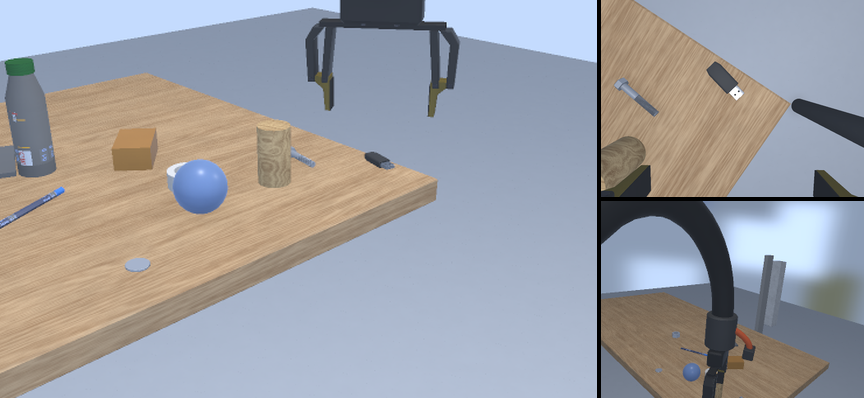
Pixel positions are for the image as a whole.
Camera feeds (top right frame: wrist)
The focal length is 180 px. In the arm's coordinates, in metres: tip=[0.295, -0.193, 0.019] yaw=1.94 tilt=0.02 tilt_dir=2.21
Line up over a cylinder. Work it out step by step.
Cylinder: at (614, 163)
Going straight down, the gripper lands at: (730, 136)
Gap right in the image ≈ -0.100 m
Gap up in the image ≈ -0.009 m
Image right, in the arm's axes = (cos(yaw), sin(yaw)) = (cos(1.94), sin(1.94)) = (-0.361, 0.933)
Image up, in the arm's axes = (-sin(yaw), cos(yaw)) = (-0.933, -0.361)
Move = gap right × image right + gap up × image up = -0.100 × (-0.361, 0.933) + (-0.009) × (-0.933, -0.361) = (0.044, -0.090) m
New position = tip + move = (0.295, -0.193) + (0.044, -0.090) = (0.339, -0.283) m
Length of the move = √(0.044² + (-0.090)²) = 0.100 m
Lined up already (within 0.02 m)? 0.100 ≥ 0.02, so no
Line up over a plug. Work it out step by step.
Plug: at (724, 80)
Going straight down, the gripper lands at: (730, 136)
Gap right in the image ≈ -0.008 m
Gap up in the image ≈ 0.063 m
Image right, in the arm's axes = (cos(yaw), sin(yaw)) = (cos(1.94), sin(1.94)) = (-0.361, 0.933)
Image up, in the arm's axes = (-sin(yaw), cos(yaw)) = (-0.933, -0.361)
Move = gap right × image right + gap up × image up = -0.008 × (-0.361, 0.933) + 0.063 × (-0.933, -0.361) = (-0.056, -0.030) m
New position = tip + move = (0.295, -0.193) + (-0.056, -0.030) = (0.239, -0.223) m
Length of the move = √((-0.056)² + (-0.030)²) = 0.064 m
Lined up already (within 0.02 m)? 0.064 ≥ 0.02, so no
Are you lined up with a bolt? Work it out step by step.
Bolt: at (635, 95)
Going straight down, the gripper lands at: (730, 136)
Gap right in the image ≈ -0.101 m
Gap up in the image ≈ 0.046 m
Image right, in the arm's axes = (cos(yaw), sin(yaw)) = (cos(1.94), sin(1.94)) = (-0.361, 0.933)
Image up, in the arm's axes = (-sin(yaw), cos(yaw)) = (-0.933, -0.361)
Move = gap right × image right + gap up × image up = -0.101 × (-0.361, 0.933) + 0.046 × (-0.933, -0.361) = (-0.006, -0.111) m
New position = tip + move = (0.295, -0.193) + (-0.006, -0.111) = (0.289, -0.304) m
Length of the move = √((-0.006)² + (-0.111)²) = 0.111 m
Lined up (within 0.02 m)? 0.111 ≥ 0.02, so no
